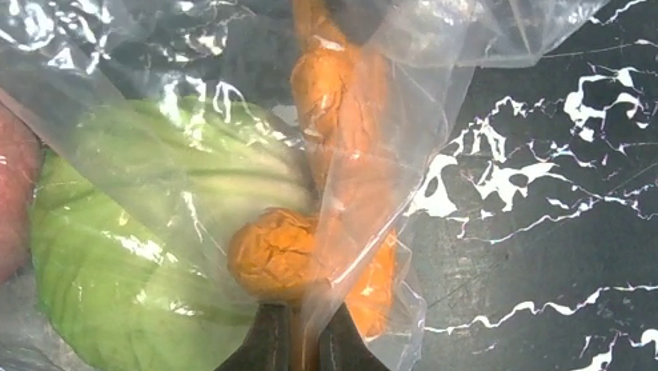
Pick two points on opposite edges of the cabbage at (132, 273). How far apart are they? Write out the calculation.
Physical span ≈ 7.8 cm
Edges: (87, 362), (215, 111)
Span in pixels = √((215 − 87)² + (362 − 111)²) = 282 px
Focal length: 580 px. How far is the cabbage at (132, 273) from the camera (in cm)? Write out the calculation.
Depth = focal length × physical span / span in pixels = 580 × 7.8 / 282 = 16.0 cm
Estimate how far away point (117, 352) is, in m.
0.158
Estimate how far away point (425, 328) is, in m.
0.260
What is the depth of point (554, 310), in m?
0.273
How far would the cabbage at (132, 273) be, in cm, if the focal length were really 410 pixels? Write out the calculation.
Depth = focal length × physical span / span in pixels = 410 × 7.8 / 282 = 11.3 cm
